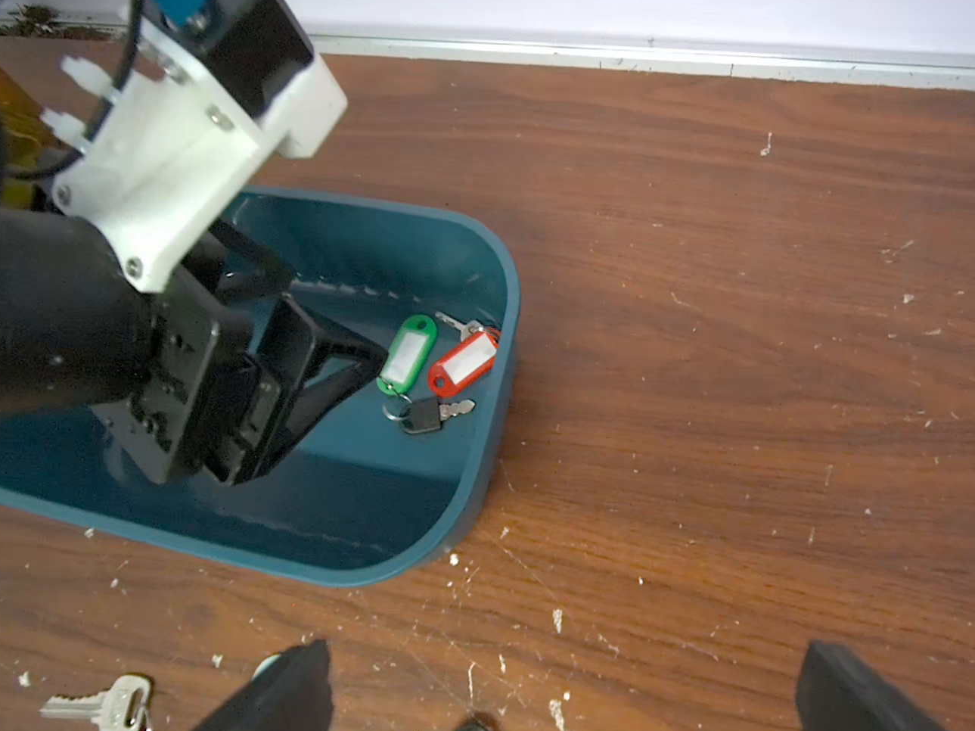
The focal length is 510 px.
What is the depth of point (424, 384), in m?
0.30
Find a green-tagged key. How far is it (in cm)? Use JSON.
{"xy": [412, 341], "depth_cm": 29.9}
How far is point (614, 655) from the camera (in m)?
0.24
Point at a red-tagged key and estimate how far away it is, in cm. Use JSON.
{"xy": [468, 360], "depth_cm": 28.8}
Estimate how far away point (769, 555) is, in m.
0.25
